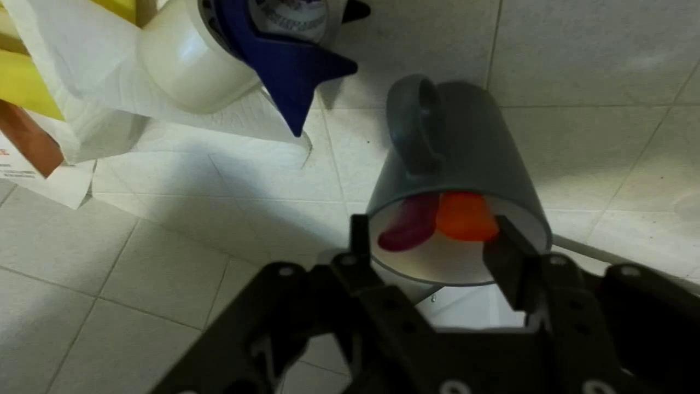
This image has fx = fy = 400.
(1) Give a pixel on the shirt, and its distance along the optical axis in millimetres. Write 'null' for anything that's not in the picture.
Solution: null
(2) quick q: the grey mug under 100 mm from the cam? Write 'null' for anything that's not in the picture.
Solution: No.
